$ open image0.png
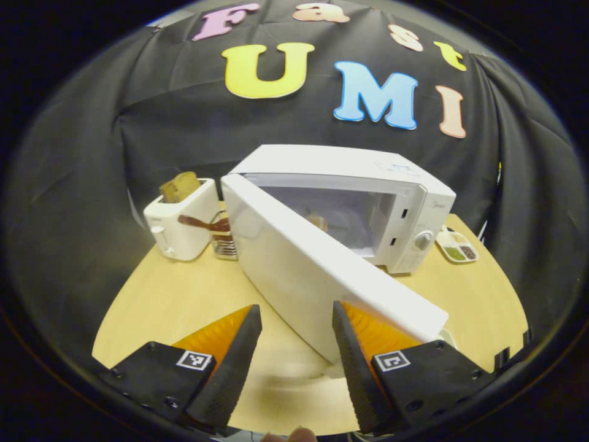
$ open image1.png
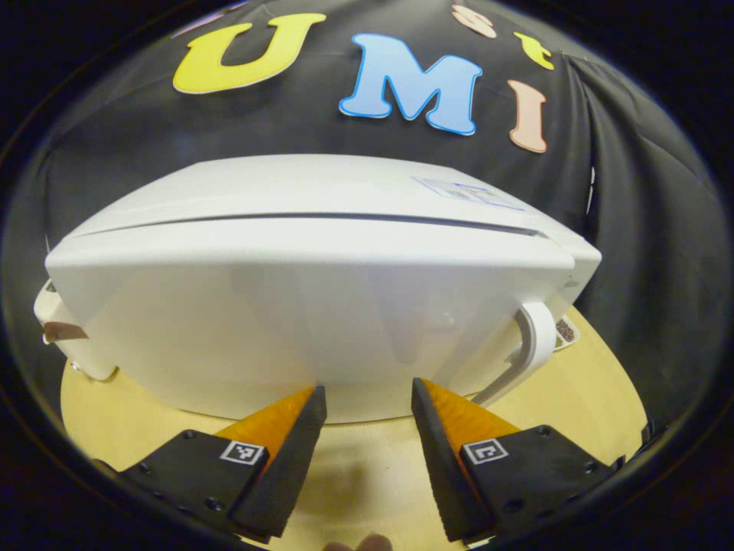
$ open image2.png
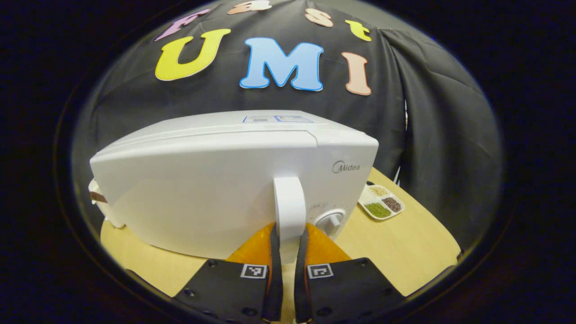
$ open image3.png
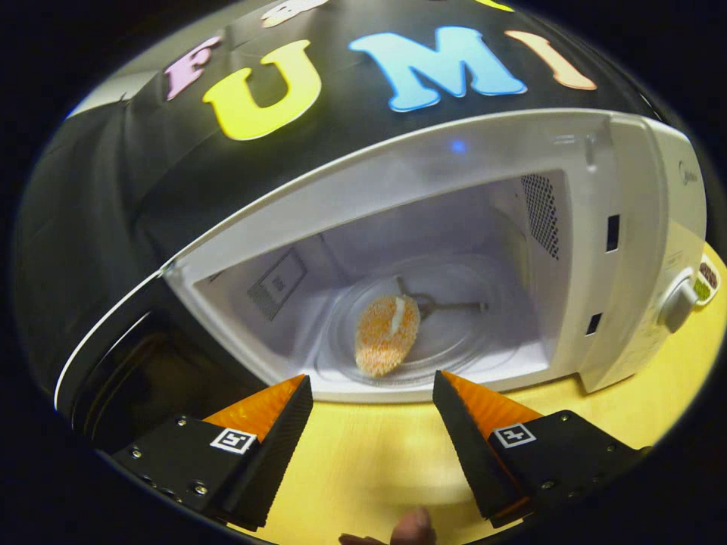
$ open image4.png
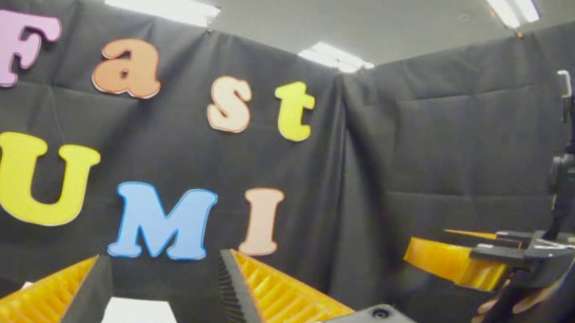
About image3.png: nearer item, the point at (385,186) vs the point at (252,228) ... The point at (385,186)
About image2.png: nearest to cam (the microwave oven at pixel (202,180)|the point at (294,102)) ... The microwave oven at pixel (202,180)
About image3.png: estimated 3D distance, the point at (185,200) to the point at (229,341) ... 56.4 centimetres
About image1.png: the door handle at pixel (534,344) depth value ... 11.3 centimetres
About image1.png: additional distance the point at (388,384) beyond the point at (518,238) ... 5.0 centimetres
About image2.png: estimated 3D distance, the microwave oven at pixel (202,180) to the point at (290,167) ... 7.6 centimetres
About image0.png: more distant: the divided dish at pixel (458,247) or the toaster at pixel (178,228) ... The divided dish
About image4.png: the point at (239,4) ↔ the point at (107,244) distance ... 305.6 centimetres
